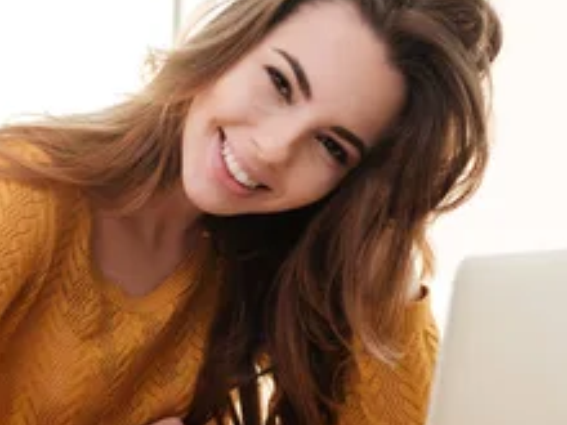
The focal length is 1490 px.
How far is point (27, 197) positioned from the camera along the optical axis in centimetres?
134

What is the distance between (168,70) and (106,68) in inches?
83.3

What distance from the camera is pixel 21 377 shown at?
1.46m

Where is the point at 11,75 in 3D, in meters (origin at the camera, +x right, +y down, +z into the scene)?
(-0.61, -0.31, 3.37)

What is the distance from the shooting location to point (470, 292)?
0.76 metres

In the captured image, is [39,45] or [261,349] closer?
[261,349]

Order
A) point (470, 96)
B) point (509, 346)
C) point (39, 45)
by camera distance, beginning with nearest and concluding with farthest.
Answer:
point (509, 346), point (470, 96), point (39, 45)

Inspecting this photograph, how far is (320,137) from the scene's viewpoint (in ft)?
4.46

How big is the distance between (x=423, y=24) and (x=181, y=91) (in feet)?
0.79

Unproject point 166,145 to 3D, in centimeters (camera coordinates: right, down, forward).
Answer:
(-11, -6, 145)

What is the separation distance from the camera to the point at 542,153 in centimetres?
278

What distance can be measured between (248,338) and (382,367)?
14 centimetres

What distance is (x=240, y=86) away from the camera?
1.34 m

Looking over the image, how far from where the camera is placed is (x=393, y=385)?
1.44 meters

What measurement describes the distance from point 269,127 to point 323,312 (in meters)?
0.22

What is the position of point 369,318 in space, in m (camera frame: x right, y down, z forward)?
(0.08, 0.10, 1.43)

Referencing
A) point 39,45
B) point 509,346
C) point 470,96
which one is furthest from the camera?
point 39,45

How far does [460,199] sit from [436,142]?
82 mm

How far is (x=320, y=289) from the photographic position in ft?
4.79

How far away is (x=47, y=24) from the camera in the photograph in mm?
3429

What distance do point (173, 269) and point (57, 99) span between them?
199 centimetres

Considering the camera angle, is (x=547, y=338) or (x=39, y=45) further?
(x=39, y=45)

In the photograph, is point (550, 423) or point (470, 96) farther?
point (470, 96)
